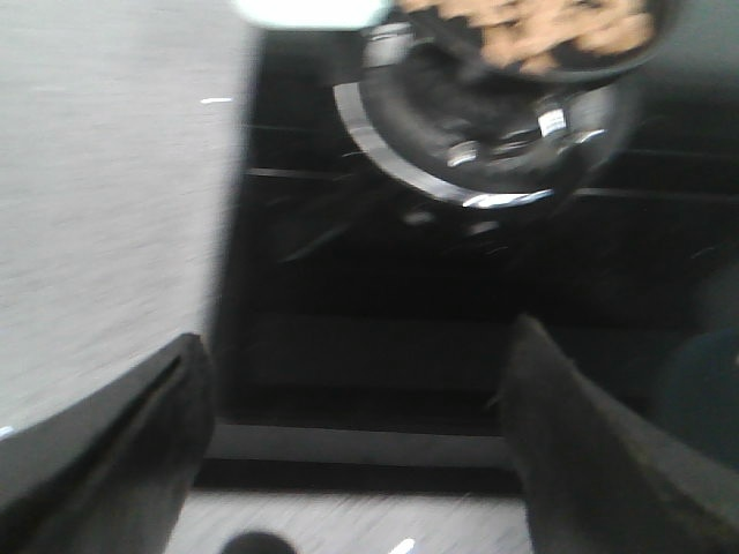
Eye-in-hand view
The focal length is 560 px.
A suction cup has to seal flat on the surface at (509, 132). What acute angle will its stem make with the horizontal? Around 17 degrees
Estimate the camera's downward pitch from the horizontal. Around 65 degrees
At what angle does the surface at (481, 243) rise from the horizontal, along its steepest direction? Around 0 degrees
